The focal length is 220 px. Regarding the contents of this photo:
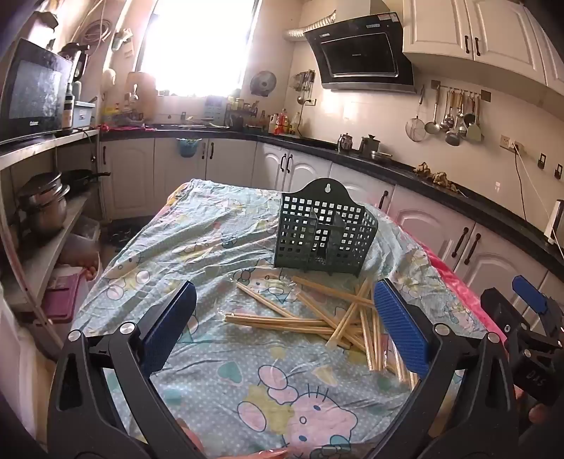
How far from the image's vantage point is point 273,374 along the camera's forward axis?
19.9 centimetres

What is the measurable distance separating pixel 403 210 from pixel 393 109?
91.2 centimetres

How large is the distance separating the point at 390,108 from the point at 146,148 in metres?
1.73

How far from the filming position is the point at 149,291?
0.887ft

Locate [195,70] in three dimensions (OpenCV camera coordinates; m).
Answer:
(-0.837, -1.493, 1.588)

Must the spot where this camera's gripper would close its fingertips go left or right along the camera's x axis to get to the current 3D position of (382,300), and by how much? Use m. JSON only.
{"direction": "right", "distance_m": 0.052}

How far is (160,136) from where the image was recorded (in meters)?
1.24

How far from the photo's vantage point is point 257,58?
1.81 meters

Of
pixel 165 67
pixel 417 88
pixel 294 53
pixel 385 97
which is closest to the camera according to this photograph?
pixel 417 88

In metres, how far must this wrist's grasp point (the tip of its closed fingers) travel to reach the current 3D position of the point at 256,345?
0.15

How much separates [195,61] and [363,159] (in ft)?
5.92

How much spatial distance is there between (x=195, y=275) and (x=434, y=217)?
82.8 cm

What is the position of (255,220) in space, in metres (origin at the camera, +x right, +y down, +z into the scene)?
(-0.067, -0.013, 0.559)

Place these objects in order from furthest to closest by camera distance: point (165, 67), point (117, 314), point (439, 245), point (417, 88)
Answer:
point (165, 67), point (417, 88), point (439, 245), point (117, 314)

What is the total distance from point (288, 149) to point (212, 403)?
1.42 meters

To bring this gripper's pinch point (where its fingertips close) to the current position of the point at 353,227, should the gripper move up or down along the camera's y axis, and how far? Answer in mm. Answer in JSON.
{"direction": "up", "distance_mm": 31}

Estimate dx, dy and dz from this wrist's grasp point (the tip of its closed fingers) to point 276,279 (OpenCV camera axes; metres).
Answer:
(-0.008, 0.057, 0.231)

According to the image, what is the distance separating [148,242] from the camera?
376 mm

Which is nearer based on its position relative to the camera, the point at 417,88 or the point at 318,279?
the point at 318,279

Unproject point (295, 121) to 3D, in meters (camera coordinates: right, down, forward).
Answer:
(0.139, -1.008, 1.955)

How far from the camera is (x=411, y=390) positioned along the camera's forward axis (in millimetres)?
173

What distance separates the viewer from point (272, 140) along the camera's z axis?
59.35 inches

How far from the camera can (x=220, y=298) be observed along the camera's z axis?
295 mm

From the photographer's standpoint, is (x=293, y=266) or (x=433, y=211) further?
(x=433, y=211)

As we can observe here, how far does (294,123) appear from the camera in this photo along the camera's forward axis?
196.0cm

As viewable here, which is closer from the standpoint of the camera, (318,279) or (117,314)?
(117,314)

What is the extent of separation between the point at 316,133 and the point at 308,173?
837 mm
